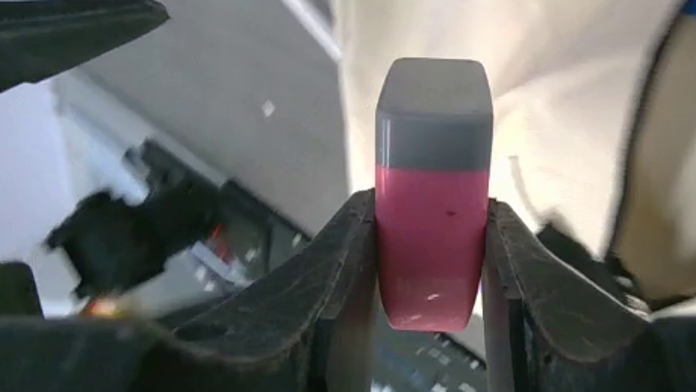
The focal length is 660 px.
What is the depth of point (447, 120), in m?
0.117
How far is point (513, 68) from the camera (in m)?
0.249
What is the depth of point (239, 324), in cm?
7.5
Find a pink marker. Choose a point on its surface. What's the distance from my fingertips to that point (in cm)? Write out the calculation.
Where the fingertips would meet: at (430, 210), depth ≈ 14.9 cm
Pink marker: at (433, 102), depth ≈ 12.1 cm
Ahead = object depth − fingertip depth = 12.1 − 14.9 = -2.8 cm
Right of the fingertips ≈ 0.1 cm
Down from the fingertips ≈ -2.3 cm
Straight-line distance = √(ahead² + right² + down²) = √((-2.8)² + 0.1² + (-2.3)²) = 3.6 cm
